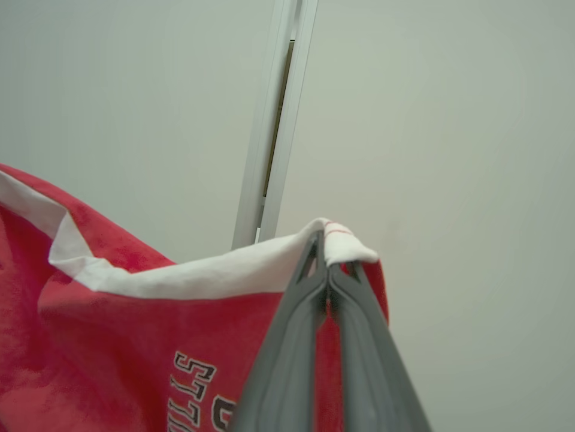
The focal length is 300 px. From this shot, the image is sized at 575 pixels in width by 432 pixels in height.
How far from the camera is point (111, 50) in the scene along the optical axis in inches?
26.11

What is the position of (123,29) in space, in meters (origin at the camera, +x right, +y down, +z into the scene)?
(-0.349, -0.399, 0.654)

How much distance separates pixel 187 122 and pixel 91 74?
278 millimetres

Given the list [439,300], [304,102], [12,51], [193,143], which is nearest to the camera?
[439,300]

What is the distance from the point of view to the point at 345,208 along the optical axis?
1.598 feet

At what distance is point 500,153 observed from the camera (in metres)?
0.417

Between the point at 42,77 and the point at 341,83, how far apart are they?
668 mm

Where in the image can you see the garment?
(85, 336)

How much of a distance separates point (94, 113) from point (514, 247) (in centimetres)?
83.9

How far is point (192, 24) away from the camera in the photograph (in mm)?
605

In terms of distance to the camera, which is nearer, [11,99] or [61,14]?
[61,14]

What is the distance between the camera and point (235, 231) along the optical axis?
21.86 inches

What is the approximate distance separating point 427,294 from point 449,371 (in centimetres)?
12.0

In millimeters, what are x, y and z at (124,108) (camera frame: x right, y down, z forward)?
(-336, -224, 645)

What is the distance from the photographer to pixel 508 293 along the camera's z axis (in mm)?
405

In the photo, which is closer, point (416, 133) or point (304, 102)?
point (416, 133)

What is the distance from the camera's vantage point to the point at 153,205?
24.11 inches

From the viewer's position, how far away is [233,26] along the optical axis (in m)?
0.576
